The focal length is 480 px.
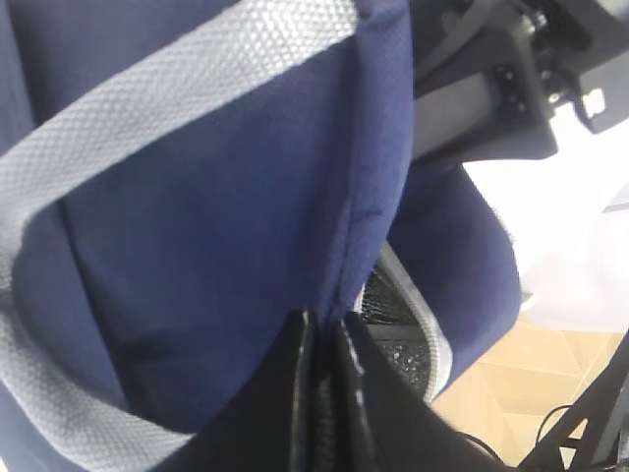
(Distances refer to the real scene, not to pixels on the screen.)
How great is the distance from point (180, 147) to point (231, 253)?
0.030m

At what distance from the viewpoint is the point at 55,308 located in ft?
0.416

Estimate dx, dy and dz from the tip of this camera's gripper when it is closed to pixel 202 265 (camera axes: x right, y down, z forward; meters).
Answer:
(-0.032, -0.020, 0.007)

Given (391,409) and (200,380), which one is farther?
(200,380)

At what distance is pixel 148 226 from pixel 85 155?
0.024m

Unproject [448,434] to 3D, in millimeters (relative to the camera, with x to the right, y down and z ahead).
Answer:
(19, 30, 69)

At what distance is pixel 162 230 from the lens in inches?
5.01

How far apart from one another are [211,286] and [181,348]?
0.021 m

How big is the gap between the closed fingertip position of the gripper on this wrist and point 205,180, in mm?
52

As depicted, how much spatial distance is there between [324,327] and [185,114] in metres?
0.060

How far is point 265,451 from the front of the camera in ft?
0.211

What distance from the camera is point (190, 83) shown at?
11.2 centimetres

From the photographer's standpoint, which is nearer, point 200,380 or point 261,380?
point 261,380

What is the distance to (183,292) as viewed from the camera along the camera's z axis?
0.130 m

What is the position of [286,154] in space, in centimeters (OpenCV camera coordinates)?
(-0.7, -1.7, 12.3)

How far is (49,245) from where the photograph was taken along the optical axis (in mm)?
126

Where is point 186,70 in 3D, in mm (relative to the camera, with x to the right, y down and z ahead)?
(-29, -34, 111)

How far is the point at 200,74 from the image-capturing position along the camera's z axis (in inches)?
4.41

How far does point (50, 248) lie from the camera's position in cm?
12.6

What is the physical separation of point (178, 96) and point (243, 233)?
37 mm

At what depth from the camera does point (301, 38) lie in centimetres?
11.4
